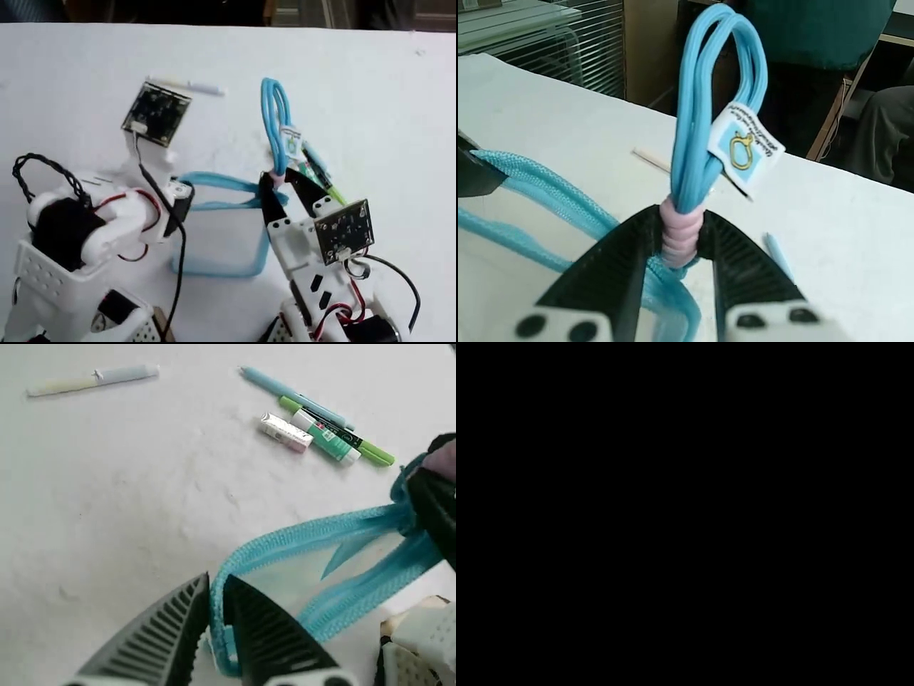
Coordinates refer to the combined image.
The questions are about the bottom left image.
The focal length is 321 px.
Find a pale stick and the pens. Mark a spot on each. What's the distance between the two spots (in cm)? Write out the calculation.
Pale stick: at (93, 379), depth: about 34.0 cm
Pens: at (324, 423), depth: about 33.3 cm
Gap in the image plane: about 24.6 cm
Depth gap = 34.0 - 33.3 = 0.7 cm
Total distance = sqrt(gap in the image plane^2 + depth gap^2) = sqrt(24.6^2 + 0.7^2) = 24.6 cm
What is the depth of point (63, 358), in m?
0.34
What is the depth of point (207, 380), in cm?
34.6
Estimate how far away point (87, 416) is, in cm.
33.2
